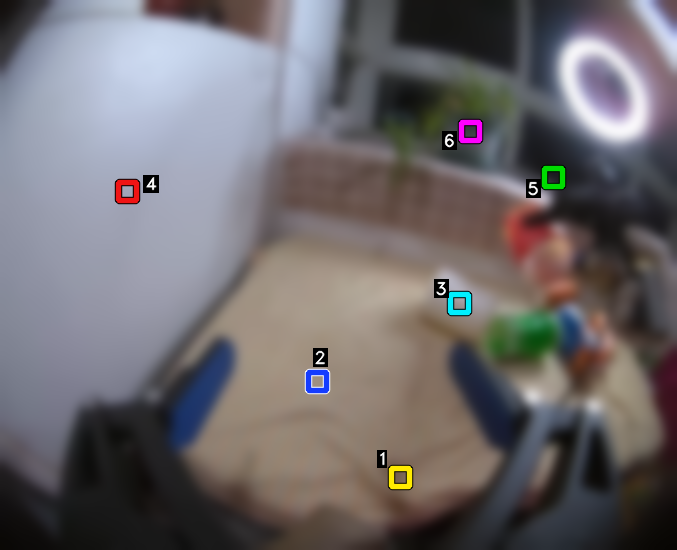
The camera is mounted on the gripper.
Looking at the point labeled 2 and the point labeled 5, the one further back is the point labeled 5.
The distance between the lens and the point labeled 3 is 31 cm.
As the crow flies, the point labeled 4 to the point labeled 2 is 29 cm.
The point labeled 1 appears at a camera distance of 17 cm.
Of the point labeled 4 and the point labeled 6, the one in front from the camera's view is the point labeled 4.
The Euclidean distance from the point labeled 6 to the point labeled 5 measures 93 cm.
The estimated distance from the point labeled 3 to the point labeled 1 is 22 cm.
